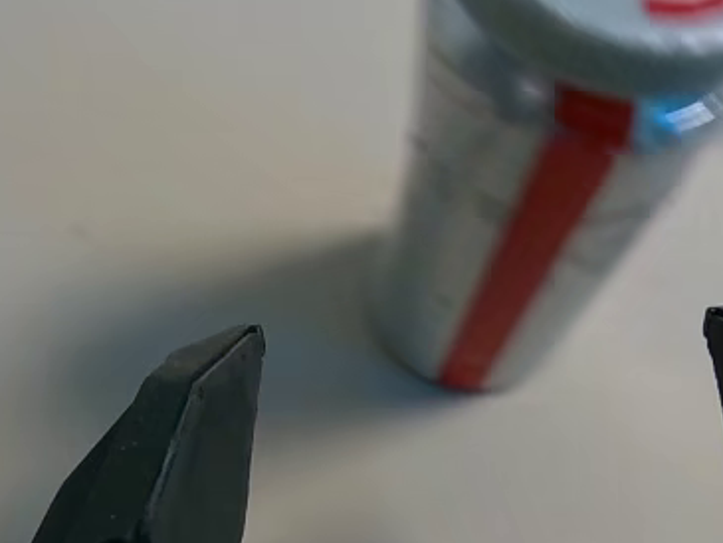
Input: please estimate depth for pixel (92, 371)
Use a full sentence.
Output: Measured from the camera, pixel (92, 371) is 181mm away.
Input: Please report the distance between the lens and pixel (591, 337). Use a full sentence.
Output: Looking through the camera, pixel (591, 337) is about 197mm away.
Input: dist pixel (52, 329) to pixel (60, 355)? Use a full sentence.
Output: A straight line from pixel (52, 329) to pixel (60, 355) would be 7mm long.
